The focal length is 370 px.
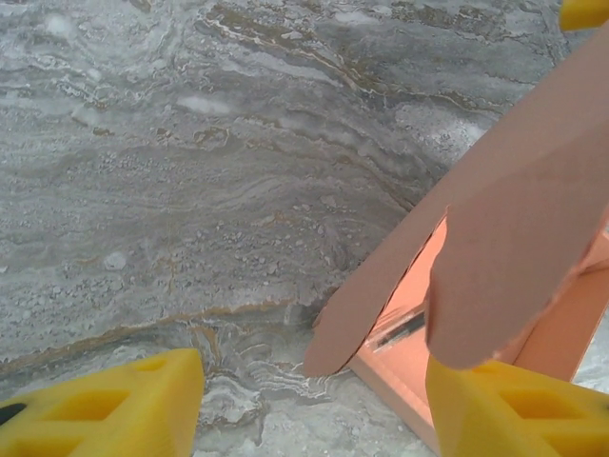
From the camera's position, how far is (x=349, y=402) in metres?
0.192

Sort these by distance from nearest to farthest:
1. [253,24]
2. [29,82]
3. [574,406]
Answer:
[574,406]
[29,82]
[253,24]

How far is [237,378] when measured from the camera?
18.6 centimetres

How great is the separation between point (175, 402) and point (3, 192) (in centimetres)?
18.9

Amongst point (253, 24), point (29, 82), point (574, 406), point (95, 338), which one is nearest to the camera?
point (574, 406)

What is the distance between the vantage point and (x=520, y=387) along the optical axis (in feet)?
0.227

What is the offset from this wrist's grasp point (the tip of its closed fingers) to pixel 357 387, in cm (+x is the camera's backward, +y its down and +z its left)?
(-10.3, 4.9, -2.4)

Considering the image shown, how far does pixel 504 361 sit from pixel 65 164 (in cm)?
27.8

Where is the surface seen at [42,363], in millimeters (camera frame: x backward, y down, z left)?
(-171, 62, 124)

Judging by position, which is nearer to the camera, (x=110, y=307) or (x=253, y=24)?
(x=110, y=307)

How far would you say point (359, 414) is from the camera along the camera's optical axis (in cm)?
19.1

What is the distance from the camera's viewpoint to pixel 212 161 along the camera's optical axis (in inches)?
9.06

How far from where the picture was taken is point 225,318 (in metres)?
0.196

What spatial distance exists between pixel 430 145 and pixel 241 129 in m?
0.136

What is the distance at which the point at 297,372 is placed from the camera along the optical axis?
193 millimetres

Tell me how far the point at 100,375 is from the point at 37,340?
0.134 metres

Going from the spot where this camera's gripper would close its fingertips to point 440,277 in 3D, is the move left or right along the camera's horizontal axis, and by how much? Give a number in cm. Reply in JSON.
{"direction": "right", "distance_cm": 2.2}

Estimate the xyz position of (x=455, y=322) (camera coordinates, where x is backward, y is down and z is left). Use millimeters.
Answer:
(-56, 14, -22)

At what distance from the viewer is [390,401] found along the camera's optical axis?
183mm

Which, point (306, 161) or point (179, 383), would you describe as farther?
point (306, 161)

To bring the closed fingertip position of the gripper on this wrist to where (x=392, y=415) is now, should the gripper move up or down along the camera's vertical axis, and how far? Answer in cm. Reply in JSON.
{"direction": "down", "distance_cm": 6.2}

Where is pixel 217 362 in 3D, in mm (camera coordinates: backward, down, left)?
(-187, 67, 46)

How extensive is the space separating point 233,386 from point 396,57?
10.60 inches

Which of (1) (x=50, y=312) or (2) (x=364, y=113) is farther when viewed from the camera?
(2) (x=364, y=113)

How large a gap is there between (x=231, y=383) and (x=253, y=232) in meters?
0.082

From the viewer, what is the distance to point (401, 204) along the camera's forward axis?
0.811 feet

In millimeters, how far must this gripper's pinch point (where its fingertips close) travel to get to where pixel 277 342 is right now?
108
